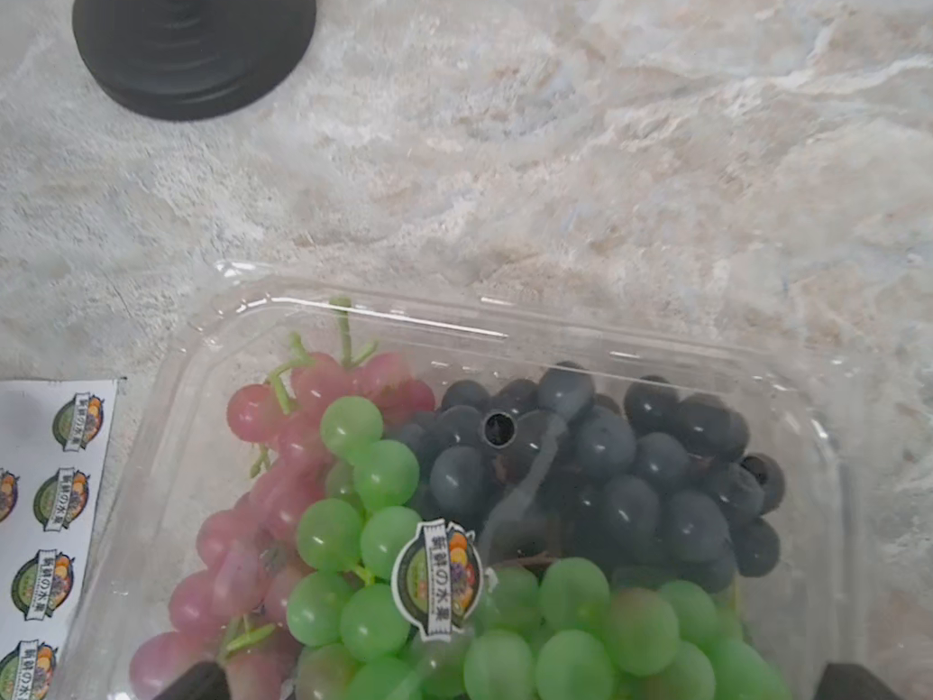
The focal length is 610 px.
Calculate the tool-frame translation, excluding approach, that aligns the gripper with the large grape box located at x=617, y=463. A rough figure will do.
3 cm right and 2 cm down
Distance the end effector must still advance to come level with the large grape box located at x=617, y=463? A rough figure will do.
8 cm
